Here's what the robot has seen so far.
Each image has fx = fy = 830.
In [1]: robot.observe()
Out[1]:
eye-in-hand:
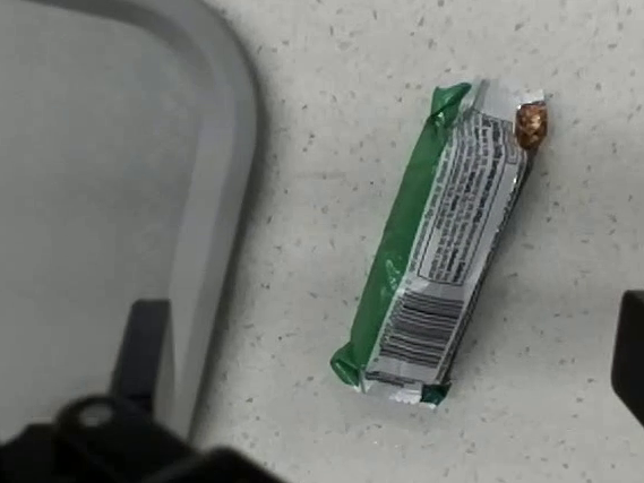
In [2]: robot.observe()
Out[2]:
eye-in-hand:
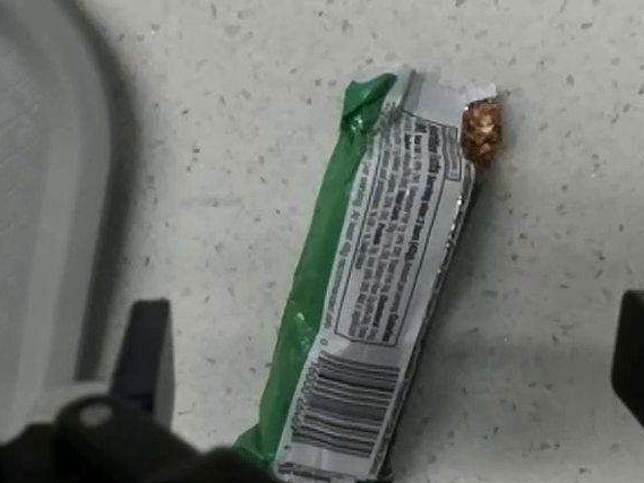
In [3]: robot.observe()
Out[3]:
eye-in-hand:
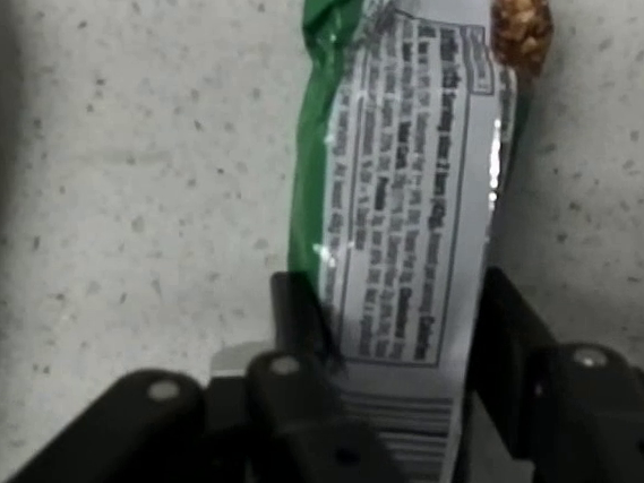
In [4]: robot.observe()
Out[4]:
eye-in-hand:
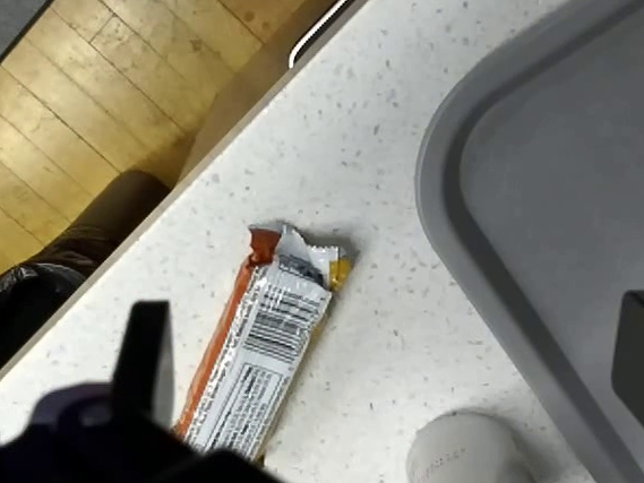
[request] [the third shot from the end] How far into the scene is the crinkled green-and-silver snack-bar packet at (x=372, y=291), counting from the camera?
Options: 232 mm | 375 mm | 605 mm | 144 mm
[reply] 232 mm
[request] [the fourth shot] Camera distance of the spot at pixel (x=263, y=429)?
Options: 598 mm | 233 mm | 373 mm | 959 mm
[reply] 373 mm
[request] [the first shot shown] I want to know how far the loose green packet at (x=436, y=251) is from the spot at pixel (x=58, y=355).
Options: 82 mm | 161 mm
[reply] 161 mm
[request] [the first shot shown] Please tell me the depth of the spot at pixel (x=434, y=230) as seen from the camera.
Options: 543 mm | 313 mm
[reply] 313 mm
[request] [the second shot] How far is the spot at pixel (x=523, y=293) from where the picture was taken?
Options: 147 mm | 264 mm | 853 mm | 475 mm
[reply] 264 mm
